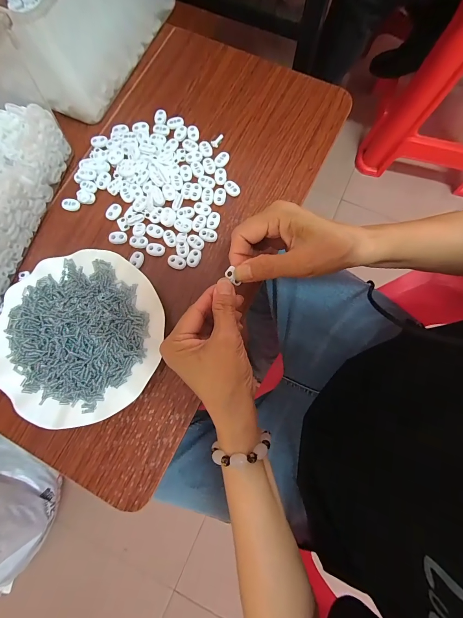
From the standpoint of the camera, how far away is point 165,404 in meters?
0.318

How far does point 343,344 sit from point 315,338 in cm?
4.1

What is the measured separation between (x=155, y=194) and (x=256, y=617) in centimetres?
42.1

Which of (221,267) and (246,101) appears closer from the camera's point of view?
(221,267)

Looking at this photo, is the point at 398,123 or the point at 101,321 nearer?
the point at 101,321

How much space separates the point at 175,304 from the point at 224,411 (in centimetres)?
14.7

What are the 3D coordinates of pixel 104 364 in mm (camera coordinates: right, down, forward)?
(-137, 59, 306)

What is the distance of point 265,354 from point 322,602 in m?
0.404

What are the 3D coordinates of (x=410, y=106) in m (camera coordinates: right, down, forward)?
(0.490, -0.556, 0.804)

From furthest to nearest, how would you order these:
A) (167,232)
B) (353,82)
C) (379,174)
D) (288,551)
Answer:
1. (353,82)
2. (379,174)
3. (167,232)
4. (288,551)

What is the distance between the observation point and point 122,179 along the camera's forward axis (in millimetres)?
364

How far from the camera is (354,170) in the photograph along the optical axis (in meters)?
0.950

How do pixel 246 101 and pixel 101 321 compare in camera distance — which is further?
pixel 246 101

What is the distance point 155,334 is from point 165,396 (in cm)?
7.1

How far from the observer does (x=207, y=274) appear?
34.7 cm

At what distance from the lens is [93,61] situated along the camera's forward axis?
380 mm

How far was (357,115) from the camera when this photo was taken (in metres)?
1.020

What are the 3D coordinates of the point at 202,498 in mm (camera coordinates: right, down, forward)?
(-41, 262, 403)

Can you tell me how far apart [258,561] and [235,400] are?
12.9 centimetres

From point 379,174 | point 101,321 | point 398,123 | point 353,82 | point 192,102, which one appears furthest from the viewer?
point 353,82

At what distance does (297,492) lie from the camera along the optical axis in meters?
0.382

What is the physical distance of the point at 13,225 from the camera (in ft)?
1.052

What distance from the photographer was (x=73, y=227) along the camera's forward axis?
359 millimetres
